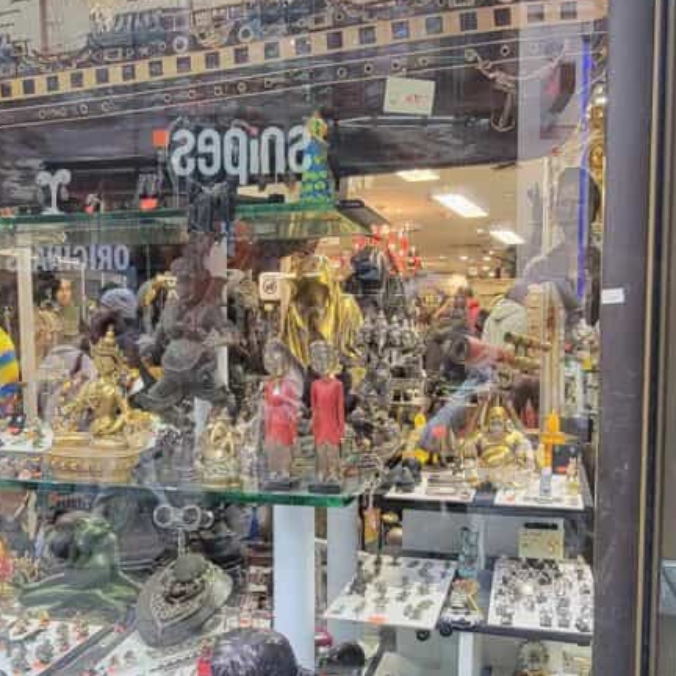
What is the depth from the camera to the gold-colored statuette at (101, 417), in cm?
128.0
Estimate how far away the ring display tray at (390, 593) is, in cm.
124.3
